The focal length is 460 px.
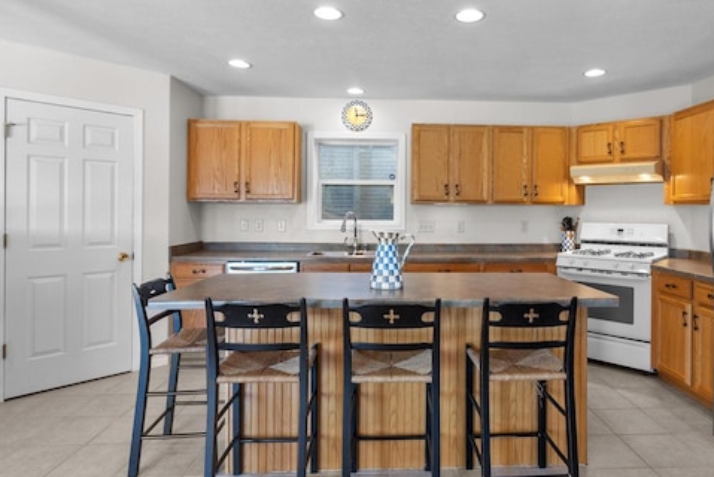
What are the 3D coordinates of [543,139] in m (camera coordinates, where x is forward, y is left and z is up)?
(4.34, -1.81, 0.96)

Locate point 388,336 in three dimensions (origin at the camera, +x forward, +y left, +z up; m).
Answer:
(2.29, -0.16, -0.48)

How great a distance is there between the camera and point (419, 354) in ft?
7.10

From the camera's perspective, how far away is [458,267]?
4.12 meters

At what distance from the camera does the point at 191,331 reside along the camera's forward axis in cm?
255

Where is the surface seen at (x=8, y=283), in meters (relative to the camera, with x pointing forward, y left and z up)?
(3.45, 2.39, -0.31)

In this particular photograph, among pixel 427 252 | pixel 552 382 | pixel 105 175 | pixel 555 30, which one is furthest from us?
pixel 427 252

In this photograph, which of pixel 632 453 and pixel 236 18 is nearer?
pixel 632 453

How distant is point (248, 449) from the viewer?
92.5 inches

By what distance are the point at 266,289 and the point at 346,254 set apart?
208 cm

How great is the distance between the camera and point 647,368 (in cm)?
350

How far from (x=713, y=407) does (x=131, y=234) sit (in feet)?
14.2

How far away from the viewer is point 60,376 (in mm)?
3677

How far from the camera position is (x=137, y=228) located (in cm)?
396

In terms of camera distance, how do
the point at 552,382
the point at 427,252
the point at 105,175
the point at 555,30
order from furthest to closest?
the point at 427,252 → the point at 105,175 → the point at 555,30 → the point at 552,382

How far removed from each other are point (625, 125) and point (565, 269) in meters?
1.40

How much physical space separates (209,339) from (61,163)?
98.2 inches

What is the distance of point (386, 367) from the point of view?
199cm

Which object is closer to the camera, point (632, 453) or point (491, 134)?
point (632, 453)

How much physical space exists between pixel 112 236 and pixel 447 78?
9.89 ft

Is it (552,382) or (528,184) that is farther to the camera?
(528,184)

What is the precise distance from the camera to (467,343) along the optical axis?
2.26 m

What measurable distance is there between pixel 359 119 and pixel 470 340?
2.96 meters
